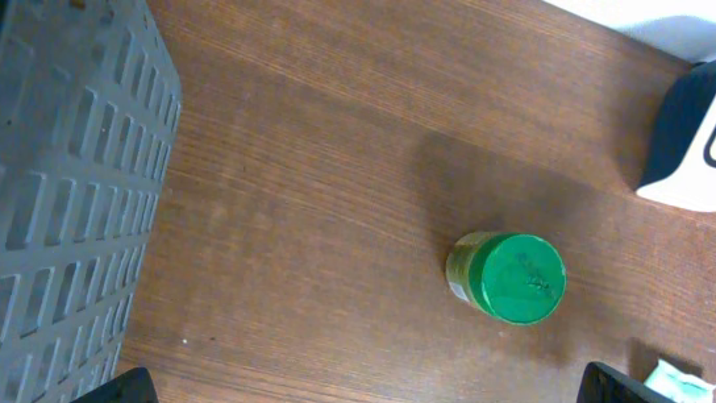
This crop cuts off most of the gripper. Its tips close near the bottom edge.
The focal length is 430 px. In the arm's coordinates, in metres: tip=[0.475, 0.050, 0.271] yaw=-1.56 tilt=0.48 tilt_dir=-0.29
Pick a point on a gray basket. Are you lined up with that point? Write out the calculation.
Gray basket: at (63, 133)
Spot straight below the gripper: (321, 277)
Error right in the picture ≈ -0.105 m
Error up in the picture ≈ 0.073 m
Picture right, in the arm's axes = (cos(yaw), sin(yaw)) = (cos(-1.56), sin(-1.56)) = (0.011, -1.000)
Picture up, in the arm's axes = (-sin(yaw), cos(yaw)) = (1.000, 0.011)
Move = error right × picture right + error up × picture up = -0.105 × (0.011, -1.000) + 0.073 × (1.000, 0.011) = (0.072, 0.106) m
Goal = tip + move = (0.475, 0.050) + (0.072, 0.106) = (0.547, 0.156) m
Distance to move = √(0.072² + 0.106²) = 0.128 m
Lined up (within 0.02 m)? 0.128 ≥ 0.02, so no
